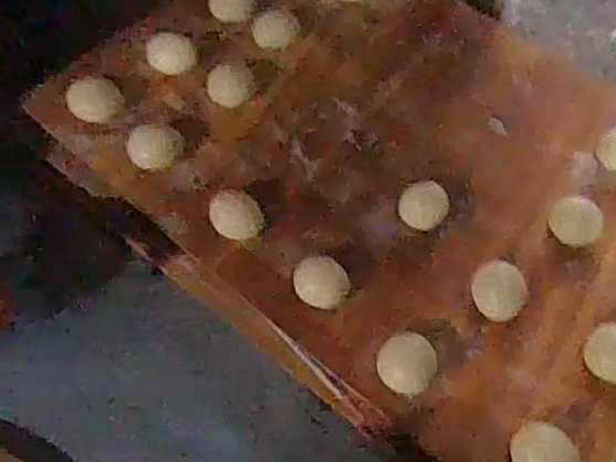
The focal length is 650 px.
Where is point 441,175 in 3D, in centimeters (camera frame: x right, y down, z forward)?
(12.5, -5.2, 60.2)

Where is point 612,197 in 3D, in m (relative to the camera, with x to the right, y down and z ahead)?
(0.278, -0.031, 0.578)

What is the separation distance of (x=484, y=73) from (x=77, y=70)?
41.0 cm

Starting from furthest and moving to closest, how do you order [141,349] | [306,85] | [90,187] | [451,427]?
[306,85] > [90,187] > [141,349] > [451,427]

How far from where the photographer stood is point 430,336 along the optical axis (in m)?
0.52

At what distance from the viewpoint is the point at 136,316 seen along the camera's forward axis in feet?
1.85

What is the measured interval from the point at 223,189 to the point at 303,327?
15.1 centimetres

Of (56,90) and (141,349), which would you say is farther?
(56,90)

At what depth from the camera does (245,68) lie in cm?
67.4

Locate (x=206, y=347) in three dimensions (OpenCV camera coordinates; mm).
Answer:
(-84, 96, 540)

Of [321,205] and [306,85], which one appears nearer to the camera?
[321,205]

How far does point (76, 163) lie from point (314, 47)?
26.6 cm

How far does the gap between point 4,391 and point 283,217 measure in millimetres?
265

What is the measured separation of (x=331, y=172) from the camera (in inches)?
23.92

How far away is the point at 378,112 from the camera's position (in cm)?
65.0

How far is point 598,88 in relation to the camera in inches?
26.30

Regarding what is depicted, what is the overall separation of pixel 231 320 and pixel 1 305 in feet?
0.62

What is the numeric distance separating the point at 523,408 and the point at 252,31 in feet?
1.52

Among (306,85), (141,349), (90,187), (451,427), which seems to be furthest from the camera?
(306,85)

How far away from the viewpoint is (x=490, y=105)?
65.3 cm

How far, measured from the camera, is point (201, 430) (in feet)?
1.67

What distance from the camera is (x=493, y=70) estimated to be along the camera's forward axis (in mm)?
674

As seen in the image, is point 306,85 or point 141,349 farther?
point 306,85
